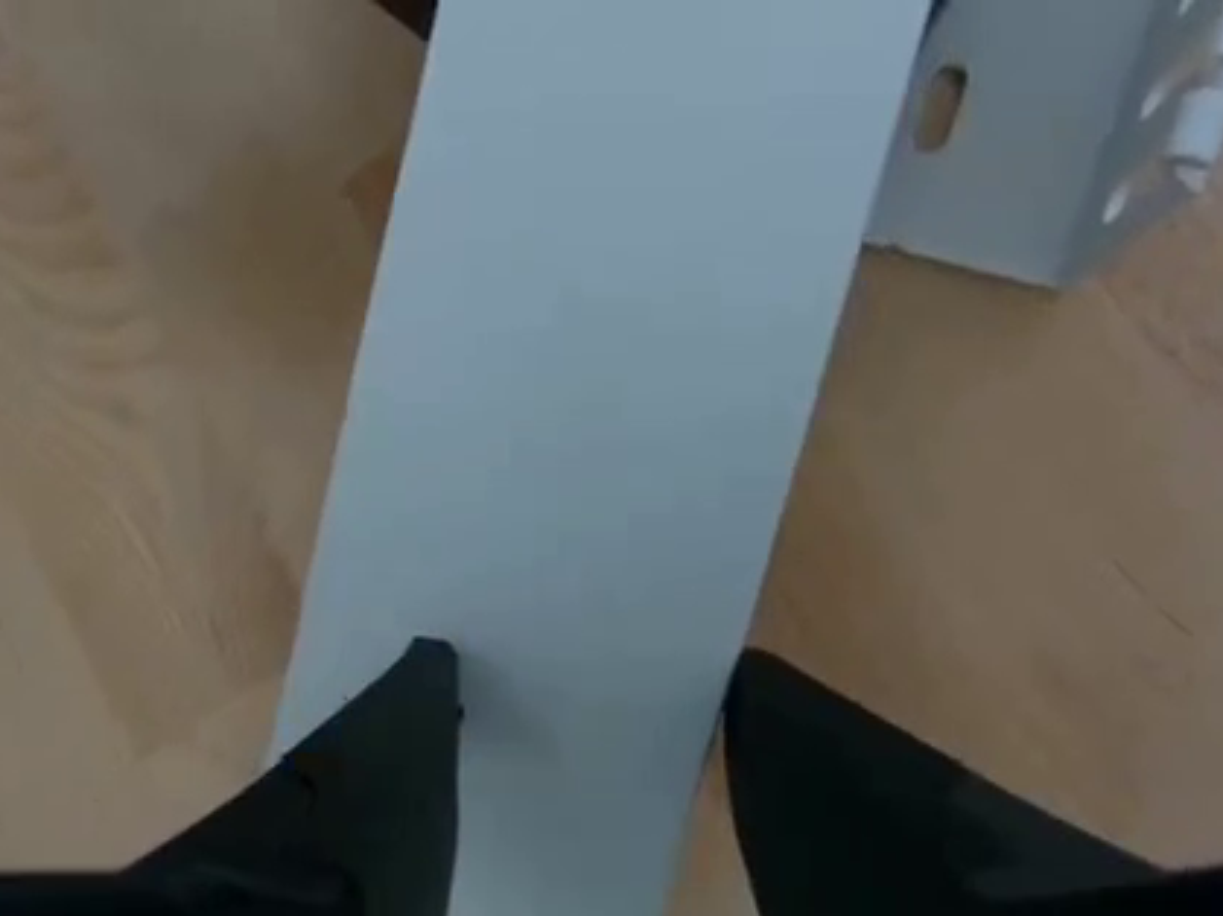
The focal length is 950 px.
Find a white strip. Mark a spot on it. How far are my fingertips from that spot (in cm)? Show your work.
Where the fingertips would meet: pixel (581, 690), depth ≈ 10.9 cm
White strip: pixel (652, 135), depth ≈ 9.6 cm
Forward = object depth − fingertip depth = 9.6 − 10.9 = -1.3 cm
Right of the fingertips ≈ 0.6 cm
Down from the fingertips ≈ -5.9 cm
Total distance = √(forward² + right² + down²) = √((-1.3)² + 0.6² + (-5.9)²) = 6.1 cm
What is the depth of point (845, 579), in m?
0.14
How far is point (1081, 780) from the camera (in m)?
0.13
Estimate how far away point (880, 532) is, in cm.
14.2
